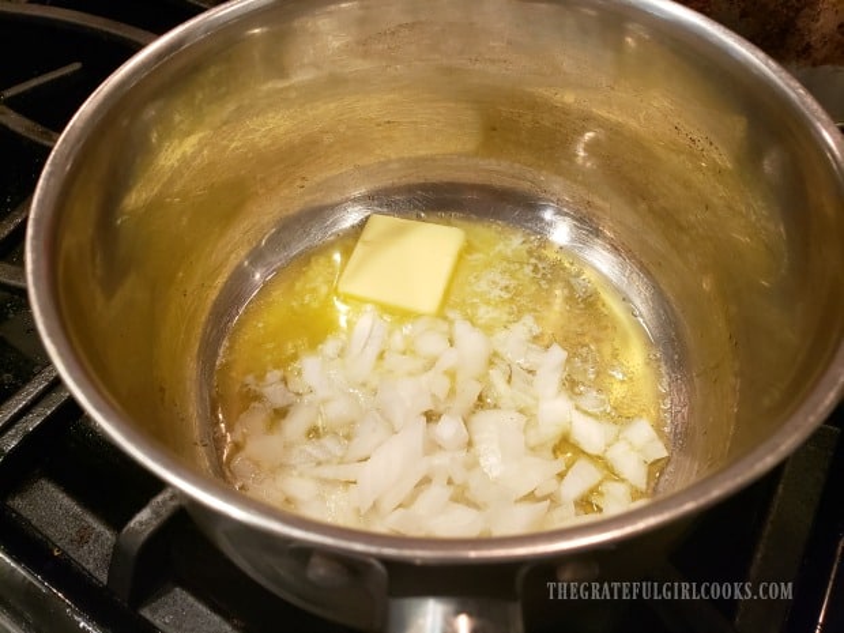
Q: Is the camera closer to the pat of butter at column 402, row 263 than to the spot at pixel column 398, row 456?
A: no
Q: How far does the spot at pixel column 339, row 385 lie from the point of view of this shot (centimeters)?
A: approx. 34.4 cm
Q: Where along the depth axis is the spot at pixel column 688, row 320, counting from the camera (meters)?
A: approx. 0.360 m
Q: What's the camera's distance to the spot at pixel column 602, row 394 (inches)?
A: approx. 13.6 in
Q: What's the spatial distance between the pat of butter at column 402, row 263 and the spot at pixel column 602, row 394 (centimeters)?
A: approx. 7.3 cm
